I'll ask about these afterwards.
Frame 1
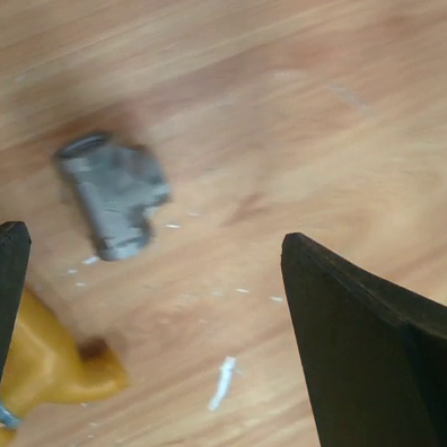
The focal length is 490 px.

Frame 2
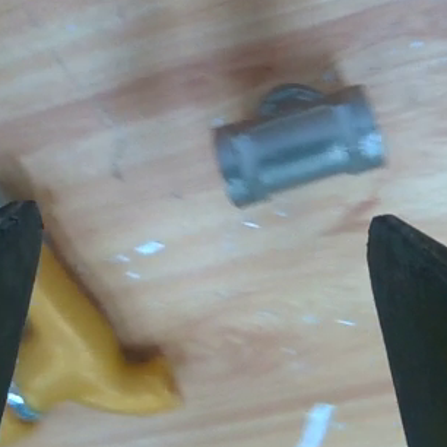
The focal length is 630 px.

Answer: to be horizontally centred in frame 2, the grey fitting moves left.
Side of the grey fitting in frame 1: left.
